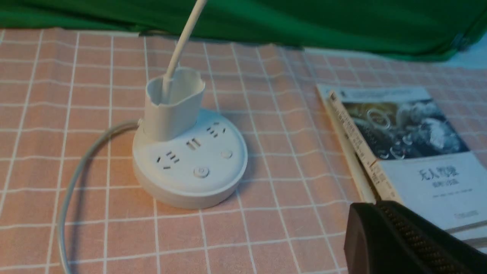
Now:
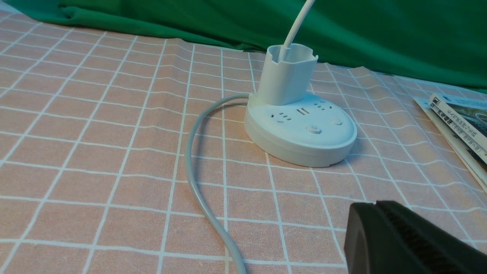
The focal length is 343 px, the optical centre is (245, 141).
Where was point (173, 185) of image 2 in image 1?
[47, 271]
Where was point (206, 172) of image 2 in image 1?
[84, 245]
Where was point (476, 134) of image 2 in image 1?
[362, 142]
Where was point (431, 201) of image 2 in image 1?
[311, 226]
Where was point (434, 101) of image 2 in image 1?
[332, 97]
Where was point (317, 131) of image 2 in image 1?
[204, 175]
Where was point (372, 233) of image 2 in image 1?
on the gripper
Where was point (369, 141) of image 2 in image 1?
[263, 158]
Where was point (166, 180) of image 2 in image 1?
[38, 267]
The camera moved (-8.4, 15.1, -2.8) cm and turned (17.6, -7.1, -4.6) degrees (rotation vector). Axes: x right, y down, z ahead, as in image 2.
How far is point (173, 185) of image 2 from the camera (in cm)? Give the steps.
In image 1: (47, 271)
Lens distortion: small
Without the rotation = (47, 271) rotated by (-17.6, 7.1, 4.6) degrees = (57, 379)
Shift in y = 379 - 185 = 194 px
Pixels from centre = 379 - 141 = 238 px
Depth = (focal length × move down - pixels from centre × move ahead) / shift = (343 × 15.1 - 238 × (-2.8)) / 194 = (5179.3 - (-666.4)) / 194 = 5845.7 / 194 = 30.1 cm
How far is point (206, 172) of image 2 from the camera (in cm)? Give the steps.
In image 1: (84, 245)
Lens distortion: small
Without the rotation = (84, 245) rotated by (-17.6, 7.1, 4.6) degrees = (101, 352)
Shift in y = 352 - 172 = 180 px
Pixels from centre = 352 - 141 = 211 px
Depth = (focal length × move down - pixels from centre × move ahead) / shift = (343 × 15.1 - 211 × (-2.8)) / 180 = (5179.3 - (-590.8)) / 180 = 5770.1 / 180 = 32.1 cm
